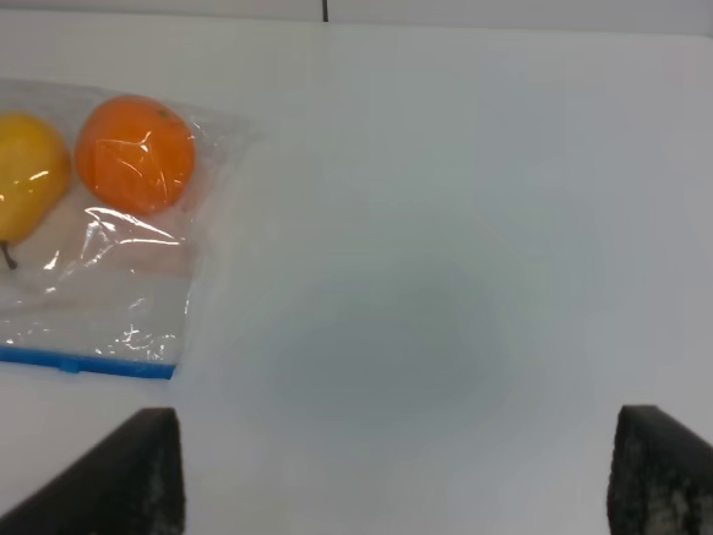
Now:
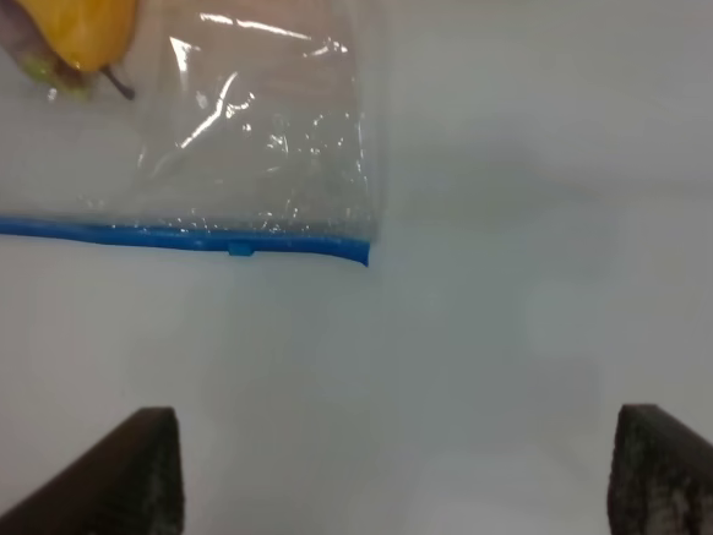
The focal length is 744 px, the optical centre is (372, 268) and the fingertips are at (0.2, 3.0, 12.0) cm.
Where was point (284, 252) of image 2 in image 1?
[103, 370]
